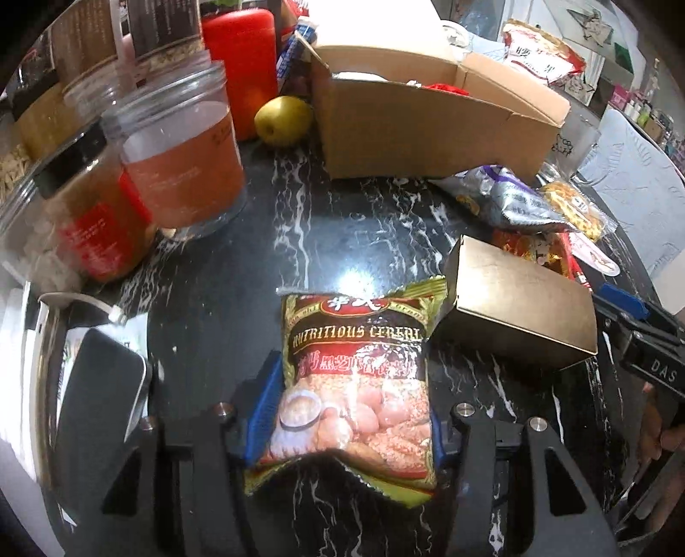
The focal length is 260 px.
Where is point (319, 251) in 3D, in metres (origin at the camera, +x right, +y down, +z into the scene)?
(-0.014, -0.024, 0.163)

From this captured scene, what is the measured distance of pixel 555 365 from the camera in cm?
11.6

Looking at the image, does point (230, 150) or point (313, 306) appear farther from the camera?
point (230, 150)

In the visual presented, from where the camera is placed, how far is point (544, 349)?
4.13 inches

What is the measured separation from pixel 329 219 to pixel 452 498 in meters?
0.170

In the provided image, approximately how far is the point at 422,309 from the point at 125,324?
17.3 centimetres

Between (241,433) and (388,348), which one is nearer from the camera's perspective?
(241,433)

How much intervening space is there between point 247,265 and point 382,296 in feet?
0.275

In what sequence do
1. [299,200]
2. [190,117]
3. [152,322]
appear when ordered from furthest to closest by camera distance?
[299,200]
[152,322]
[190,117]

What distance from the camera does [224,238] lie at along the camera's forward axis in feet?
0.546

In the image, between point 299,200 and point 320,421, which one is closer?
point 320,421

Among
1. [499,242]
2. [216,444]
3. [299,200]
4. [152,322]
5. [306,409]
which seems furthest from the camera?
[299,200]

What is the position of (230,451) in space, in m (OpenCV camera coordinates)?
(-0.032, 0.047, 0.061)

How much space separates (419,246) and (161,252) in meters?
0.186

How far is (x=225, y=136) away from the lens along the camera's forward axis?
0.131m

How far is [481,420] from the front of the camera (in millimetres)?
67

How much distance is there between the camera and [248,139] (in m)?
0.238

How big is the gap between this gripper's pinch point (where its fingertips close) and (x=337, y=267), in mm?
55

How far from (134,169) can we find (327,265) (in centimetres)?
13.7

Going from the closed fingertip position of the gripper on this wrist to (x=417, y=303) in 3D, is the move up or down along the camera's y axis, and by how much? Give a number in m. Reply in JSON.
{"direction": "up", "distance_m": 0.029}

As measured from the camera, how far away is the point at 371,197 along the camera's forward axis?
0.193 m

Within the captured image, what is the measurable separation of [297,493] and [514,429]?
95mm

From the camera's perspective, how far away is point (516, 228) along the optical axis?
115 mm

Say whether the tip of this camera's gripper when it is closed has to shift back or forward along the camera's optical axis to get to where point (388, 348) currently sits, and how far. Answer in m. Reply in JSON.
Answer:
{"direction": "back", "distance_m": 0.040}

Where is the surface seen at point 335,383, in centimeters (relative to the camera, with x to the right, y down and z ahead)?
(-0.2, 3.1, 8.3)

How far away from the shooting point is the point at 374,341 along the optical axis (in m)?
0.092

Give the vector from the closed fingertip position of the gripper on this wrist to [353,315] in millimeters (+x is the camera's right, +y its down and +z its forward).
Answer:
(5, -25, -32)
